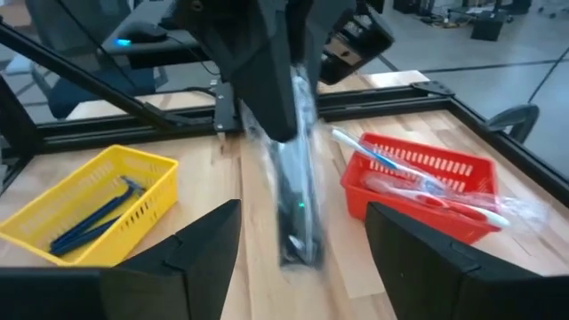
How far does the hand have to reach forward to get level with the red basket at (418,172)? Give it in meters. Roughly 0.224 meters.
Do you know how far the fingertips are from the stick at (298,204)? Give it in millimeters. Roughly 10 millimeters.
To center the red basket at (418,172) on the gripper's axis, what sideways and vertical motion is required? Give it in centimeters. It's 15.3 centimeters to the right and 7.9 centimeters down in the gripper's frame.
